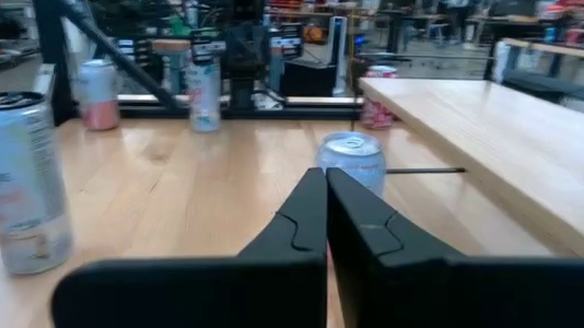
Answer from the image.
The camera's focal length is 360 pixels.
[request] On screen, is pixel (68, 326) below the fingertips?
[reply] yes
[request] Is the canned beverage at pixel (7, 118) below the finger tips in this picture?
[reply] no
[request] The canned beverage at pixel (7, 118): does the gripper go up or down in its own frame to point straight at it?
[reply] down
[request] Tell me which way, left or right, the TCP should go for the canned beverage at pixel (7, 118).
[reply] left
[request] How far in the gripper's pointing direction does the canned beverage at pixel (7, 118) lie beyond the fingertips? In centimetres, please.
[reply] 15.7
